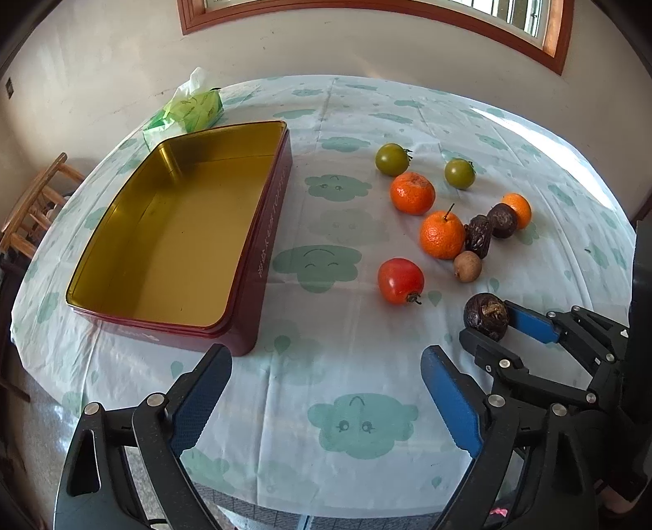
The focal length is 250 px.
Straight-line distance, the long maroon toffee tin at (x=180, y=240) to point (x=437, y=181): 11.1 inches.
Measured from the camera, point (x=316, y=192) is 9.8 inches away.
By my estimate, the long maroon toffee tin at (x=180, y=240) is 8.6 inches from the camera.
The picture puts point (x=307, y=380) at a depth of 6.0 inches.
The estimated distance from point (x=307, y=380) to point (x=227, y=69) is 43.4 inches.
When point (x=169, y=221) and point (x=449, y=372) are compared by distance to the camera, the closer is point (x=449, y=372).
From where the picture was taken, point (x=437, y=181) is about 10.4 inches away.
